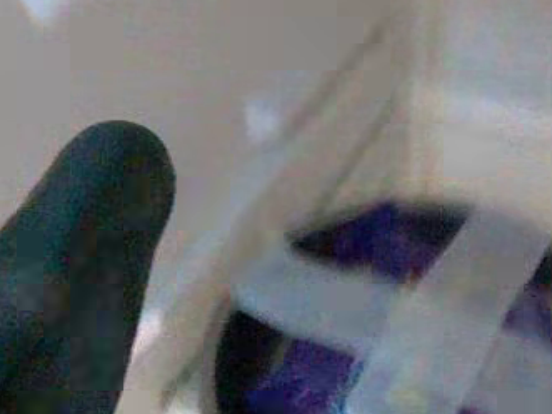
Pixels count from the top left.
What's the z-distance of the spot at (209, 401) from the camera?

25 centimeters.

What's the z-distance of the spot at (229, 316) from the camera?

27 centimeters.

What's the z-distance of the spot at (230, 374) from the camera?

26 centimeters.

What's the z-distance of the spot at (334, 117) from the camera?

33 centimeters.

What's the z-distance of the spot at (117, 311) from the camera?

8 centimeters.

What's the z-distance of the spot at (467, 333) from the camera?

25 centimeters.

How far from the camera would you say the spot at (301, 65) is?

29 centimeters.

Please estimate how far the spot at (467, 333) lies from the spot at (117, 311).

19 centimeters.

